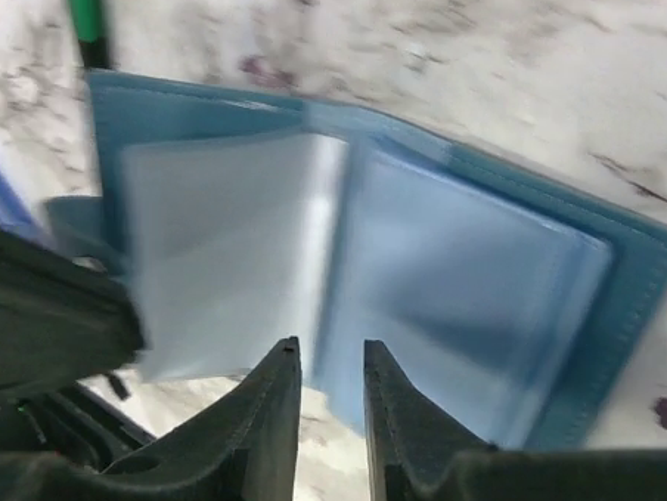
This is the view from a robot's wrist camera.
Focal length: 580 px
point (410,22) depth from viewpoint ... 14.5 centimeters
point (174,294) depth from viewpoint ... 16.4 centimeters
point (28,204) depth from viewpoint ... 34.7 centimeters
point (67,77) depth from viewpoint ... 26.8 centimeters
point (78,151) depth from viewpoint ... 28.3 centimeters
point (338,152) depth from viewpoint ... 16.7 centimeters
